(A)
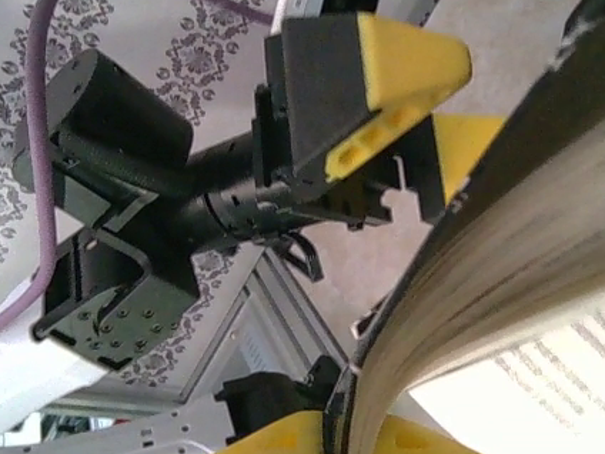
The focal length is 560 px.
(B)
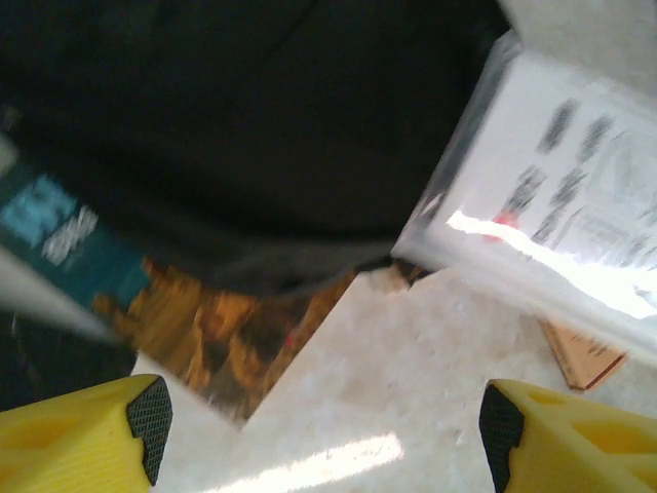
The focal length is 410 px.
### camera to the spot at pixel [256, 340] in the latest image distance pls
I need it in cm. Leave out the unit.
28.7

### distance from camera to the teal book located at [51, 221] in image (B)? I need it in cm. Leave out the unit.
25.0

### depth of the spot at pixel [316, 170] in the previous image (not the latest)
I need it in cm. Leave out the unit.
20.4

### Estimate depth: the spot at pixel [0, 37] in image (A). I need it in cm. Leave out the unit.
55.7

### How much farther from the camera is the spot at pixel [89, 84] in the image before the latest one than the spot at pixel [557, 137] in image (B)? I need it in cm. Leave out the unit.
10.9

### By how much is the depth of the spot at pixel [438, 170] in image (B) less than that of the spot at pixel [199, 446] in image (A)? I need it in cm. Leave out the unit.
29.7

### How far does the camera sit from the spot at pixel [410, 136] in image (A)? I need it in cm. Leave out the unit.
31.2

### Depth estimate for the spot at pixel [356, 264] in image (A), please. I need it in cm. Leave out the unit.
63.9

